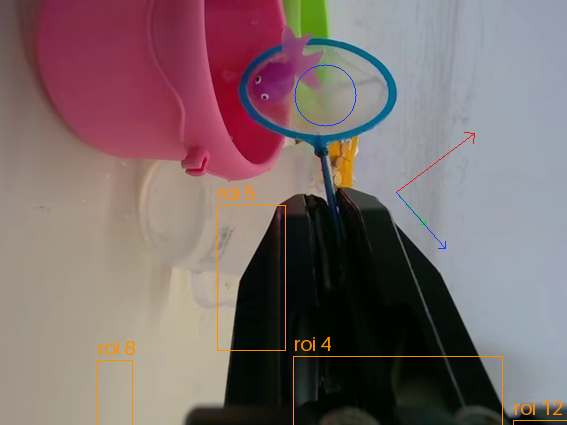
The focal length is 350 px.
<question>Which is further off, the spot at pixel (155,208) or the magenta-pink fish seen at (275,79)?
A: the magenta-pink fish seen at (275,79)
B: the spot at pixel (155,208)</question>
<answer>B</answer>
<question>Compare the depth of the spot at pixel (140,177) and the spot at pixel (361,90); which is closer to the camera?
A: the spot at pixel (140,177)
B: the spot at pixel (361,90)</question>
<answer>B</answer>
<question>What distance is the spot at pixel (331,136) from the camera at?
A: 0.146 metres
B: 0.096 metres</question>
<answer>A</answer>
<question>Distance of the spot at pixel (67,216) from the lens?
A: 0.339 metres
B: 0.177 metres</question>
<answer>B</answer>
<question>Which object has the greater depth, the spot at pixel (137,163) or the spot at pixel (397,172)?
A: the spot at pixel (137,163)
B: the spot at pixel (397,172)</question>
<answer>B</answer>
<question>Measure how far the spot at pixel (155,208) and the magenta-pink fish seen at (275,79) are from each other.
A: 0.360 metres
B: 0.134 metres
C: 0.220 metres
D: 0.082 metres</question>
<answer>B</answer>
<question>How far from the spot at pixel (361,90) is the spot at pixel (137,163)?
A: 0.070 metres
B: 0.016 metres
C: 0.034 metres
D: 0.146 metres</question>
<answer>D</answer>
